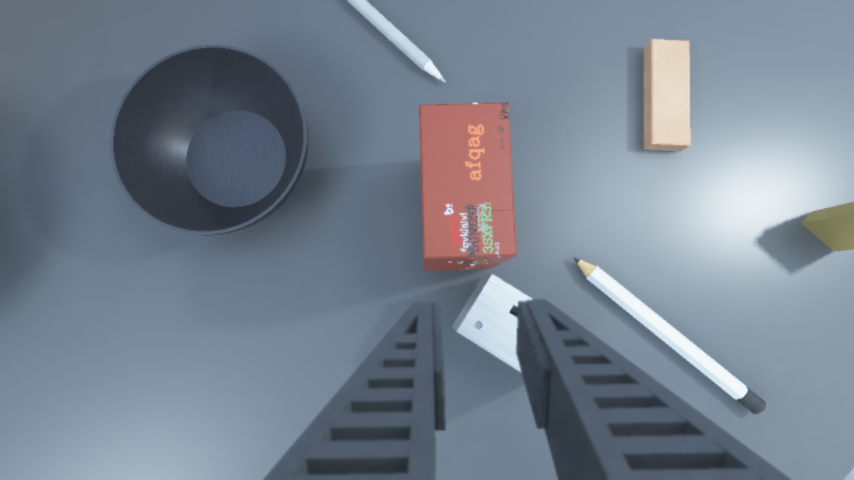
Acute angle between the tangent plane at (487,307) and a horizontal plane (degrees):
0
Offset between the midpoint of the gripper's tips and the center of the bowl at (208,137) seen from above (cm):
17
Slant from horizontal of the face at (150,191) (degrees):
66
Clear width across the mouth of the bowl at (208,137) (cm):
11
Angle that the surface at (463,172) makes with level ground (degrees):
0
